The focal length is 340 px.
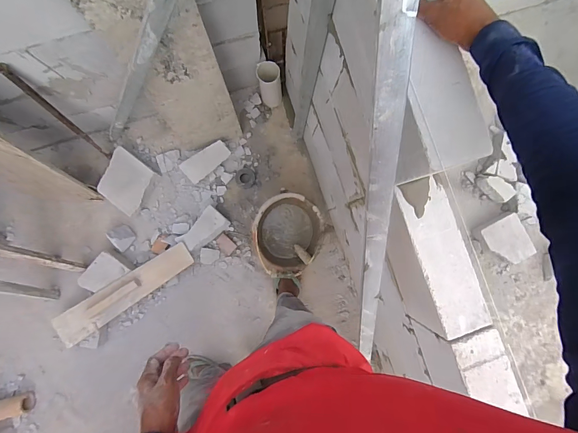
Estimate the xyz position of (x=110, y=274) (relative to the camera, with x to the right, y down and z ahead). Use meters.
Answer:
(-0.680, 0.218, 1.309)

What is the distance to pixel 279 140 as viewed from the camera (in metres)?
1.40

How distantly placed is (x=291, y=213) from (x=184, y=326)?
649mm

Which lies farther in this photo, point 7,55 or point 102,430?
point 102,430

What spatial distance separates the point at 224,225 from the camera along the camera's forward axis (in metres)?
1.35

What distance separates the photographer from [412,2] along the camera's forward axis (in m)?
0.27

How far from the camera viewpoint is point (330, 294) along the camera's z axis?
1.40 m

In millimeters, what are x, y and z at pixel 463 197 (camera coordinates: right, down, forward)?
(763, -87, 1444)

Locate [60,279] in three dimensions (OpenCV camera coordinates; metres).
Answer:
(-0.913, 0.248, 1.376)

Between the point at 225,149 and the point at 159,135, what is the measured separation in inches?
11.04

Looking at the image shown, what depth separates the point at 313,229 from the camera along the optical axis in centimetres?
124.6

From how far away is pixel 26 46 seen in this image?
80.6 centimetres

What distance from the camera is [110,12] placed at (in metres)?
0.70

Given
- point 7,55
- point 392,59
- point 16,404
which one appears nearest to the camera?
point 392,59

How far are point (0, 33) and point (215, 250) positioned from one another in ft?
2.96

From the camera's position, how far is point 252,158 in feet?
4.62

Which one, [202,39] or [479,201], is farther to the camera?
[479,201]

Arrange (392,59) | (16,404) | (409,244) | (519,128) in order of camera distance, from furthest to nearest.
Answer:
(16,404), (409,244), (519,128), (392,59)

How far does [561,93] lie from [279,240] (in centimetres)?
99.6

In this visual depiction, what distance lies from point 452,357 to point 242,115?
1.14 metres

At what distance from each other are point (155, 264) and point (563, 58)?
2.06 metres

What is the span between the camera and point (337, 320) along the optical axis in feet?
4.57

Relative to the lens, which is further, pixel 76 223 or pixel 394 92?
pixel 76 223
